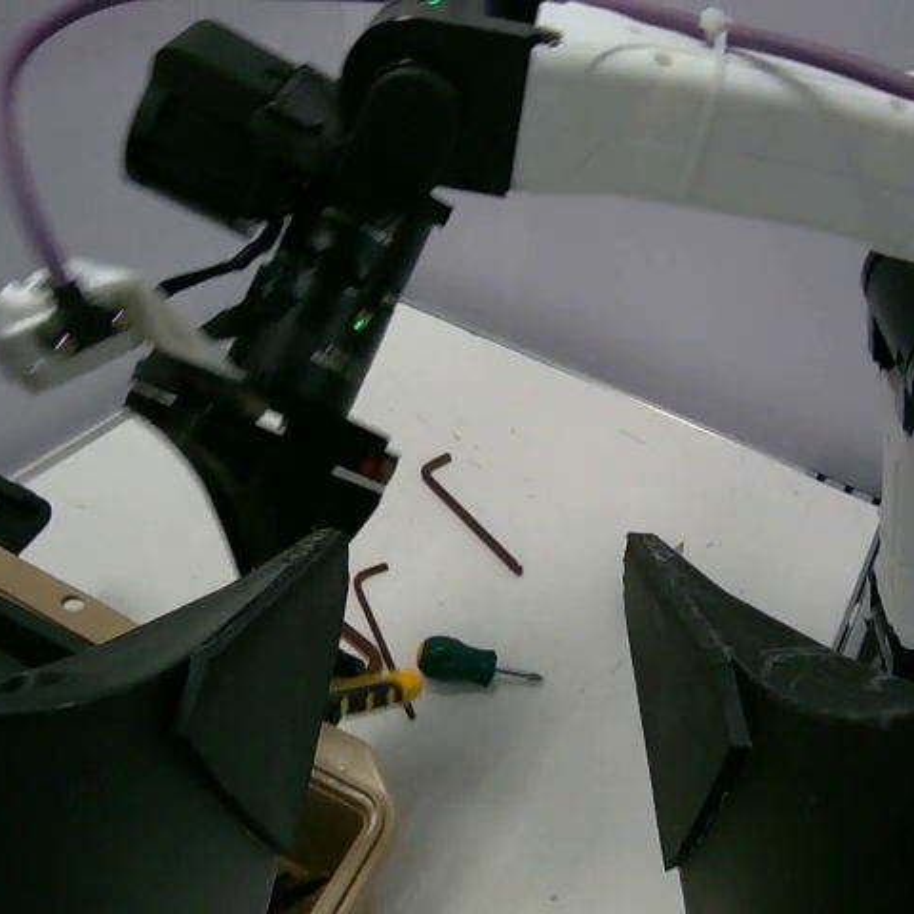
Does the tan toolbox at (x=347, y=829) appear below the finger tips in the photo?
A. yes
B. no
A
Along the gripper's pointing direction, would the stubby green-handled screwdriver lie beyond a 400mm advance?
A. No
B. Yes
A
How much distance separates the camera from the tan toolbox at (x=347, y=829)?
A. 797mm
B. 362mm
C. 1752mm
B
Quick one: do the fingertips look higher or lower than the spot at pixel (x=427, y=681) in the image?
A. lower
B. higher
B
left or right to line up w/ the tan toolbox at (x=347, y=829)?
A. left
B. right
A
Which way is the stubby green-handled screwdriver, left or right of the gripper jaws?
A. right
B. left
B
